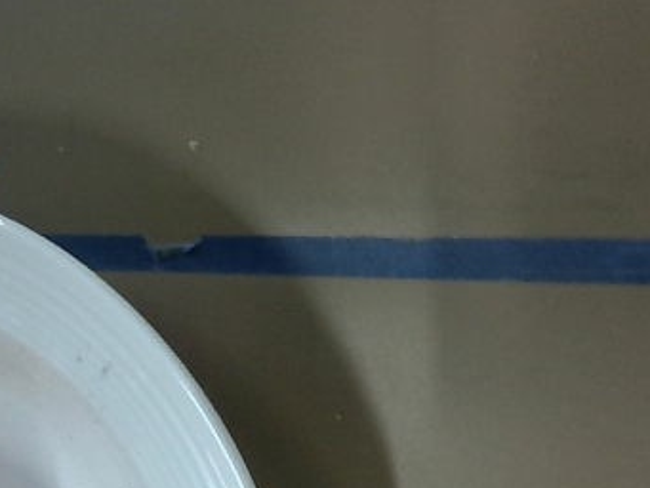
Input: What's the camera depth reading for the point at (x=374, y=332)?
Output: ~21.7 centimetres
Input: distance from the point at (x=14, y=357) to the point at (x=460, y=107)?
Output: ~12.9 centimetres
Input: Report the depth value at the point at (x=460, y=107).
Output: ~20.4 centimetres
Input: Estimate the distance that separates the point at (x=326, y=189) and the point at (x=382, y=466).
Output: ~7.0 centimetres
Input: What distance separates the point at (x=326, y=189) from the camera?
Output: ~21.5 centimetres
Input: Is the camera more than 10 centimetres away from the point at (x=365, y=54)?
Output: yep
